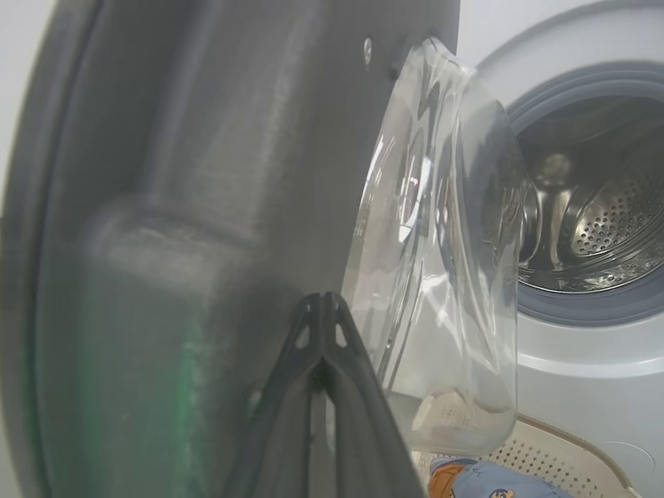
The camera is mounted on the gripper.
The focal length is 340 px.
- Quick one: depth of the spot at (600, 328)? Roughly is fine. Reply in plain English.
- It's roughly 453 mm from the lens.
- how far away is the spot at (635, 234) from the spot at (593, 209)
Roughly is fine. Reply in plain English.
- About 82 mm.
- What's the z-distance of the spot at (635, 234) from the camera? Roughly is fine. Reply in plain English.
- Roughly 615 mm from the viewpoint.
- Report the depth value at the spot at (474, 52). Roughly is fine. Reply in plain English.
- Maybe 369 mm.
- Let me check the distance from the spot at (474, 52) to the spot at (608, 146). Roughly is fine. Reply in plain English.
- roughly 410 mm
